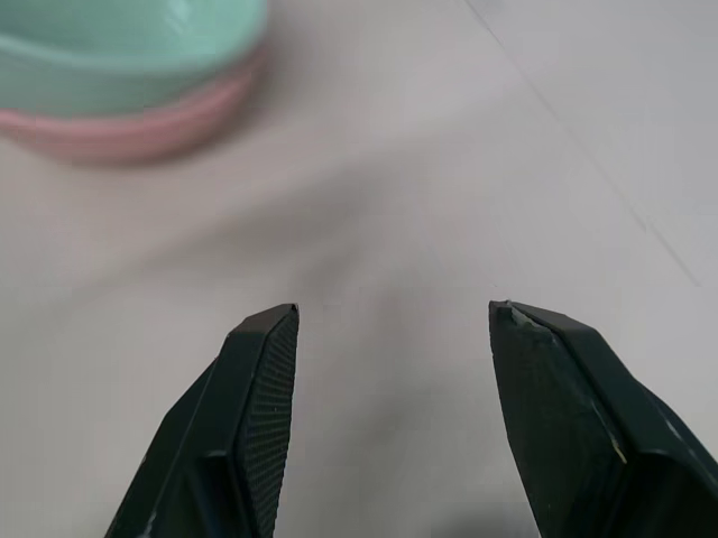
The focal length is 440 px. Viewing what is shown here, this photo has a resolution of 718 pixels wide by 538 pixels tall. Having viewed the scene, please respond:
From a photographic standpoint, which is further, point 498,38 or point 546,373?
point 498,38

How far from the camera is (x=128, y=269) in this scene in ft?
0.566

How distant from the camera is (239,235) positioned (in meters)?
0.191

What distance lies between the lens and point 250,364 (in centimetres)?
6.9

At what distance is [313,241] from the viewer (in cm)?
20.1

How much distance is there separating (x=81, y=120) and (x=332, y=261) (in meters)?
0.110

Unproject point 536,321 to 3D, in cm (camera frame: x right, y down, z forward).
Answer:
(3.3, 1.0, 8.0)

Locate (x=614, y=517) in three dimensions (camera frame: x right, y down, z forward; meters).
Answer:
(0.035, 0.034, 0.059)

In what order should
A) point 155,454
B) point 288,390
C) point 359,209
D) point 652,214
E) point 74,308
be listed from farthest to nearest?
point 652,214, point 359,209, point 74,308, point 288,390, point 155,454

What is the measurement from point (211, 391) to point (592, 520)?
2.25 inches

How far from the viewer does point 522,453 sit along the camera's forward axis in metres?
0.081

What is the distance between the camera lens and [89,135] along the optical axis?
0.165 metres

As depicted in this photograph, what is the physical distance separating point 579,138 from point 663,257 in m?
0.095

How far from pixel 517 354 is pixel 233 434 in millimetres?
54

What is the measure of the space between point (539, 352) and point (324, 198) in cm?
15.2

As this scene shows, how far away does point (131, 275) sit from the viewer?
0.565 feet

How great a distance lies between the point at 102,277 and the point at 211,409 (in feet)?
0.433

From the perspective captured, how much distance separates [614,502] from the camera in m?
0.059

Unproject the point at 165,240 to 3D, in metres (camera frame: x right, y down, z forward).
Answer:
(-0.077, -0.012, 0.180)

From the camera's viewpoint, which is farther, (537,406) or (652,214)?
(652,214)

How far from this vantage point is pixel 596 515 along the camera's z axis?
0.060 m

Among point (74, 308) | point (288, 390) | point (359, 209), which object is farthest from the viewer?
point (359, 209)

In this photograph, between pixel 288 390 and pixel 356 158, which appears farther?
pixel 356 158
